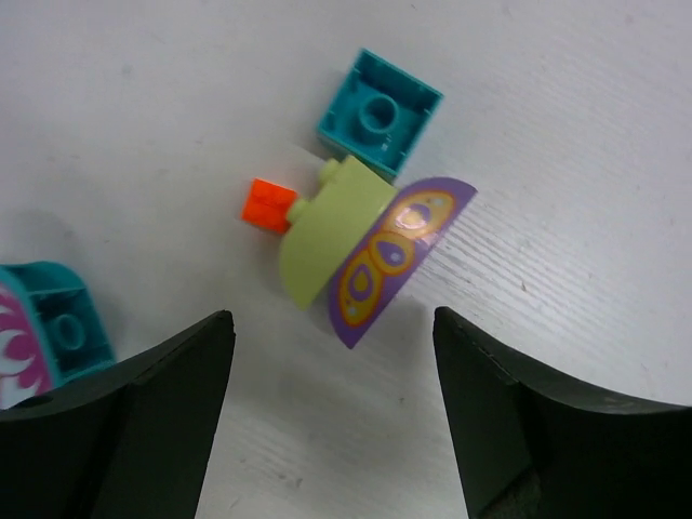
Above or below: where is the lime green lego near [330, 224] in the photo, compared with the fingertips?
In the photo, the lime green lego near [330, 224] is above the fingertips.
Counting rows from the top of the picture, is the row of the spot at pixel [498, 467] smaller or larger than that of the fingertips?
The row number is larger for the spot at pixel [498, 467].
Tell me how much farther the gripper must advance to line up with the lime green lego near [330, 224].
13 mm from the fingertips.
